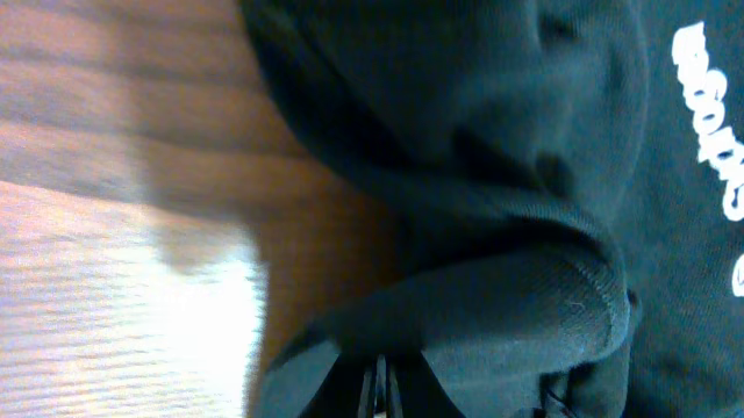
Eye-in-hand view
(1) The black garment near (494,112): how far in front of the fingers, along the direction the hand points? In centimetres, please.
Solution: 3.4cm
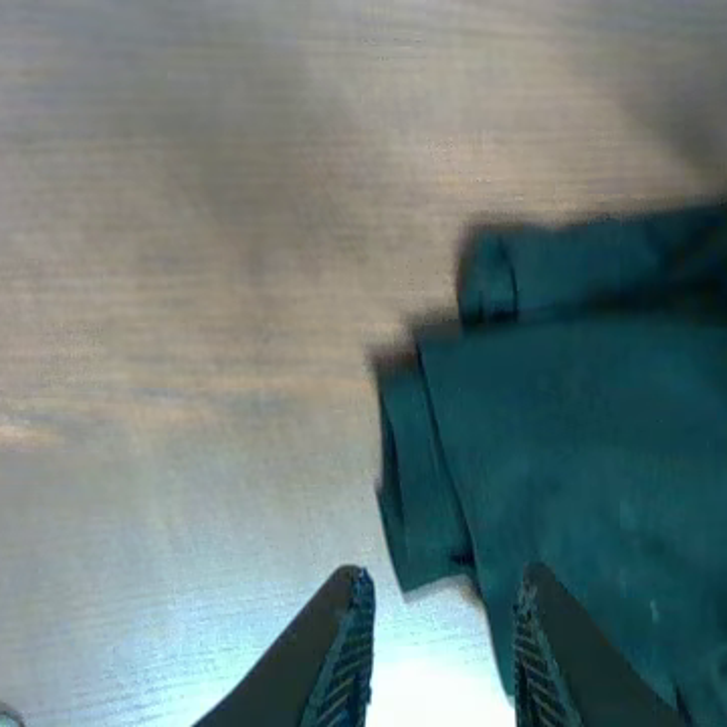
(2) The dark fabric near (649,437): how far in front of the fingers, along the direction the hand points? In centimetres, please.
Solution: 21.1cm
